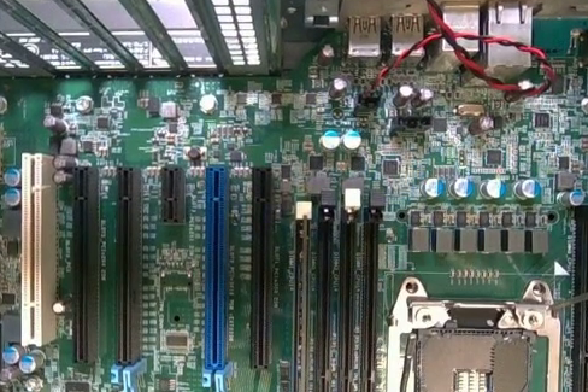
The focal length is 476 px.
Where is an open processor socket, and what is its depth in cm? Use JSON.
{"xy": [474, 380], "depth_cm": 21.4}
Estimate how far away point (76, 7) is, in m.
0.15
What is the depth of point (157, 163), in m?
0.22
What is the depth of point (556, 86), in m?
0.21
